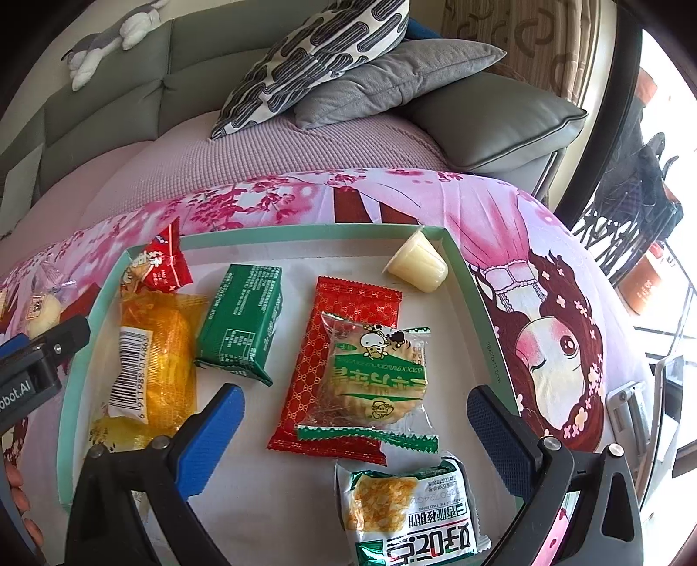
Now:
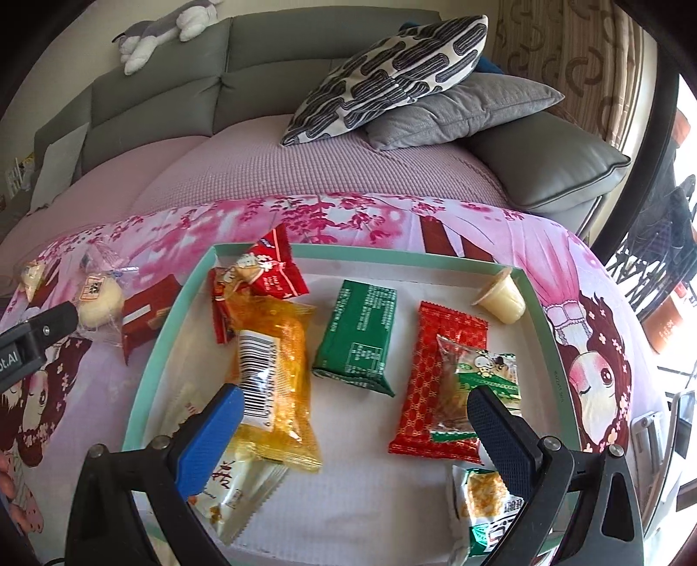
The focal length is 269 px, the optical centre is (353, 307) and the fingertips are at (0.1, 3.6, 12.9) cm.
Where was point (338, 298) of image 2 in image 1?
[221, 283]
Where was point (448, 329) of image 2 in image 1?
[345, 305]
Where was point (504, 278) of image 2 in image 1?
[414, 239]
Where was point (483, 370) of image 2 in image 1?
[373, 350]
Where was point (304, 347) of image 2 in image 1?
[185, 338]
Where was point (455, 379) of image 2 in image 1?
[332, 363]
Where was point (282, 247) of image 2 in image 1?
[174, 240]
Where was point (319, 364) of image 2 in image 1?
[198, 354]
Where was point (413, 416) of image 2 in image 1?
[295, 406]
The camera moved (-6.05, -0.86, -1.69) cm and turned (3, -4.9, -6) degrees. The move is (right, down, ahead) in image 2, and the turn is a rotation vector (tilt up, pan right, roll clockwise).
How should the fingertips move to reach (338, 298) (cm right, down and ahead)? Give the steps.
Same point in image 1: (221, 283)
Lens distortion: too large to triangulate
Estimated depth ≈ 18.4 cm
Right of the camera = (x - centre x) * depth / focal length = (338 - 353) * 18.4 / 269 = -1.0 cm
Down from the camera = (y - centre y) * depth / focal length = (298 - 307) * 18.4 / 269 = -0.6 cm
From the fingertips = (right, down, depth) - fingertips = (-1.0, -0.6, 18.4) - (0.1, 3.6, 12.9) = (-1.1, -4.2, 5.5) cm
Is that point where the fingertips would close? no
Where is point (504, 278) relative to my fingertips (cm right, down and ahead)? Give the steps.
Same point in image 1: (414, 239)
Lens distortion: too large to triangulate
Estimated depth ≈ 18.3 cm
Right of the camera ≈ 11.7 cm
Down from the camera ≈ -2.2 cm
From the fingertips = (right, down, depth) - fingertips = (11.7, -2.2, 18.3) - (0.1, 3.6, 12.9) = (11.6, -5.8, 5.4) cm
Is that point where the fingertips would close? no
